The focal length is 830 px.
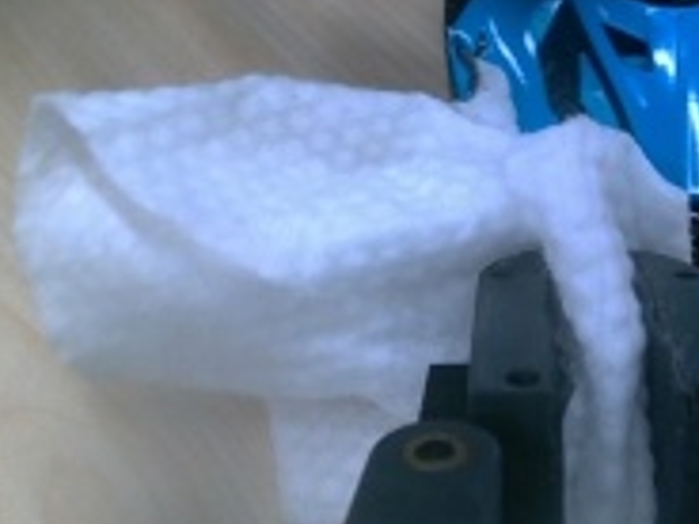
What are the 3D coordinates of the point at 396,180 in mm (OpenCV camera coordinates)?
(6, -10, 99)

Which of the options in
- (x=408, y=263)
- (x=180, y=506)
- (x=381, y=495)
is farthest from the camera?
(x=180, y=506)

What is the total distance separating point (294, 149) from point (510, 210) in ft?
0.10

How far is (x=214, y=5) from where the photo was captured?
165 millimetres

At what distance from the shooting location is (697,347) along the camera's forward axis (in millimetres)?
68

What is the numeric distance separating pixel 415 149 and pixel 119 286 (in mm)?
39

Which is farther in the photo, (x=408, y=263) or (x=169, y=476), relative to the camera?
(x=169, y=476)

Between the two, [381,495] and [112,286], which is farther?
[112,286]

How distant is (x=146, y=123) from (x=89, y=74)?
0.07 meters

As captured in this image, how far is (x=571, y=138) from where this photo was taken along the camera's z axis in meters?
0.09

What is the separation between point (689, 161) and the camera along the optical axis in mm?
101

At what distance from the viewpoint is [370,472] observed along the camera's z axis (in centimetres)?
6.2

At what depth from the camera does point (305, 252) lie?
9.6 centimetres

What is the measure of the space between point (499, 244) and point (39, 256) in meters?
0.06

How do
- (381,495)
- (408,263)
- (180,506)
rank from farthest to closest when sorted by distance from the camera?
(180,506) > (408,263) > (381,495)

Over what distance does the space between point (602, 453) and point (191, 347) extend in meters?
0.05

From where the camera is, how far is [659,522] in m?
0.07

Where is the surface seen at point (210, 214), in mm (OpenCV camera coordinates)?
(-15, -5, 101)

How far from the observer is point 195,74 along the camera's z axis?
0.16m

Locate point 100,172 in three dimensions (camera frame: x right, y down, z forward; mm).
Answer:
(-29, -11, 106)

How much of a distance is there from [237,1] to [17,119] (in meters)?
0.04

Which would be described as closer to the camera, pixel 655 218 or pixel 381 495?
pixel 381 495

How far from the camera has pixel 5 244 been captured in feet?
0.50
